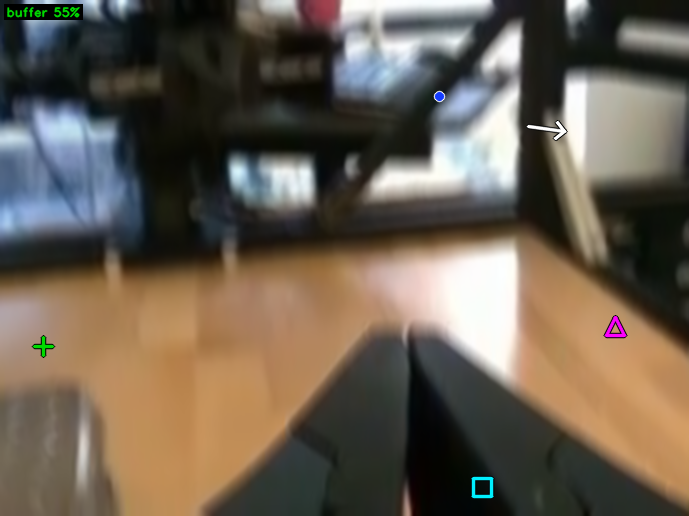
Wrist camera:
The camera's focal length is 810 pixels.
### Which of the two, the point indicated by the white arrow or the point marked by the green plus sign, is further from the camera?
The point indicated by the white arrow.

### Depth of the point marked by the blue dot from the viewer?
76.8 cm.

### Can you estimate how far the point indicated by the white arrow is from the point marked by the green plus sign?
50.7 cm.

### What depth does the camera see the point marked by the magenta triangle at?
59.9 cm.

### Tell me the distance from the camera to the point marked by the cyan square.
7.0 cm.

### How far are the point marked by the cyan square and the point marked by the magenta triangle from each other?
56.2 cm.

